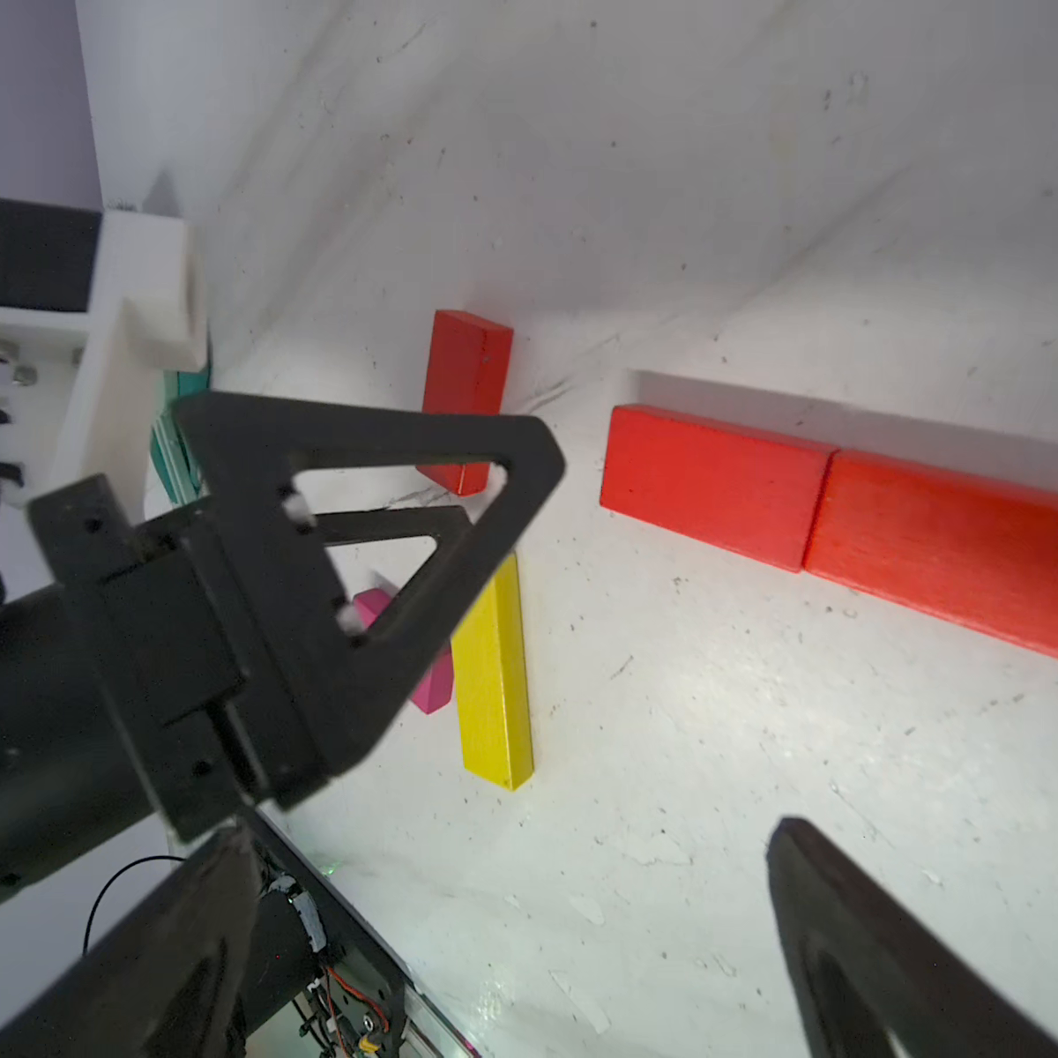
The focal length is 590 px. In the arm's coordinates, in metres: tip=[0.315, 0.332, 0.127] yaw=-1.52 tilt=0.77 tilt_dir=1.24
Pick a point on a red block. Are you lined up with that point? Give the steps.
Red block: pixel (1047, 570)
Going straight down, the gripper lands at: (761, 644)
Offset right in the image ≈ 0.058 m
Offset up in the image ≈ 0.035 m
Image right, in the arm's axes = (cos(yaw), sin(yaw)) = (cos(-1.52), sin(-1.52)) = (0.051, -0.999)
Image up, in the arm's axes = (-sin(yaw), cos(yaw)) = (0.999, 0.051)
Move = offset right × image right + offset up × image up = 0.058 × (0.051, -0.999) + 0.035 × (0.999, 0.051) = (0.038, -0.056) m
Goal = tip + move = (0.315, 0.332) + (0.038, -0.056) = (0.353, 0.276) m
Length of the move = √(0.038² + (-0.056)²) = 0.068 m
Lined up (within 0.02 m)? 0.068 ≥ 0.02, so no
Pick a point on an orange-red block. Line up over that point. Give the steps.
Orange-red block: pixel (472, 343)
Going straight down, the gripper lands at: (761, 644)
Offset right in the image ≈ -0.101 m
Offset up in the image ≈ 0.083 m
Image right, in the arm's axes = (cos(yaw), sin(yaw)) = (cos(-1.52), sin(-1.52)) = (0.051, -0.999)
Image up, in the arm's axes = (-sin(yaw), cos(yaw)) = (0.999, 0.051)
Move = offset right × image right + offset up × image up = -0.101 × (0.051, -0.999) + 0.083 × (0.999, 0.051) = (0.078, 0.105) m
Goal = tip + move = (0.315, 0.332) + (0.078, 0.105) = (0.393, 0.437) m
Length of the move = √(0.078² + 0.105²) = 0.131 m
Lined up to begin with (within 0.02 m)? 0.131 ≥ 0.02, so no
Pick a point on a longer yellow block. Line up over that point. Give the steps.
Longer yellow block: pixel (489, 659)
Going straight down, the gripper lands at: (761, 644)
Offset right in the image ≈ -0.098 m
Offset up in the image ≈ -0.029 m
Image right, in the arm's axes = (cos(yaw), sin(yaw)) = (cos(-1.52), sin(-1.52)) = (0.051, -0.999)
Image up, in the arm's axes = (-sin(yaw), cos(yaw)) = (0.999, 0.051)
Move = offset right × image right + offset up × image up = -0.098 × (0.051, -0.999) + (-0.029) × (0.999, 0.051) = (-0.034, 0.096) m
Goal = tip + move = (0.315, 0.332) + (-0.034, 0.096) = (0.281, 0.428) m
Length of the move = √((-0.034)² + 0.096²) = 0.102 m
Lined up to begin with (within 0.02 m)? 0.102 ≥ 0.02, so no
